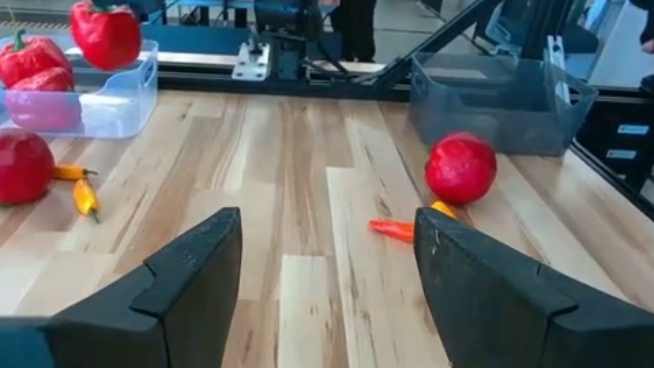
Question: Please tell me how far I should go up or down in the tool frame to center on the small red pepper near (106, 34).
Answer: up by 1.4 centimetres

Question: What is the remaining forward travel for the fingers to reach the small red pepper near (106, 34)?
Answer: 39.4 centimetres

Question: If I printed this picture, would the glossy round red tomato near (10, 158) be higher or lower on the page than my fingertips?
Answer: higher

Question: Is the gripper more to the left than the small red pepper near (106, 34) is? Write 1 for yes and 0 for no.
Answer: 0

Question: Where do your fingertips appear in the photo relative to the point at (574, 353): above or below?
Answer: above

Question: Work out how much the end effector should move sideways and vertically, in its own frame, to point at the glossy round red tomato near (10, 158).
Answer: left by 25.0 centimetres and down by 7.5 centimetres

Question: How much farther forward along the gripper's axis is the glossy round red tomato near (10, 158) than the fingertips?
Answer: 24.9 centimetres

